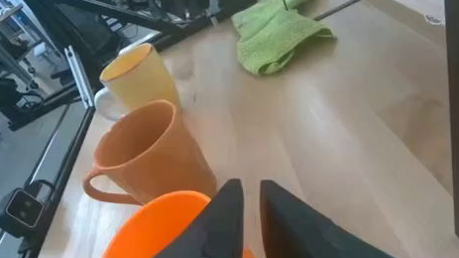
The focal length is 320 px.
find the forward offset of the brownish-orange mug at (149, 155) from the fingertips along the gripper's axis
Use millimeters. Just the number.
152

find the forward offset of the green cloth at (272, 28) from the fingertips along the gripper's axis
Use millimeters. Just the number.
424

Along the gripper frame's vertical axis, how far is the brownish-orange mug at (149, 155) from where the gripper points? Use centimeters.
down: 4.9

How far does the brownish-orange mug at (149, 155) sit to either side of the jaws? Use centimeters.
left: 7.4

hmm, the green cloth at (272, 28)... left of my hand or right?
right

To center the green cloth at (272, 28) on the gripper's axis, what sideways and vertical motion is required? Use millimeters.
right: 59, up: 45

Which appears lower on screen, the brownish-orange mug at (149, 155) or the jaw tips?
the jaw tips

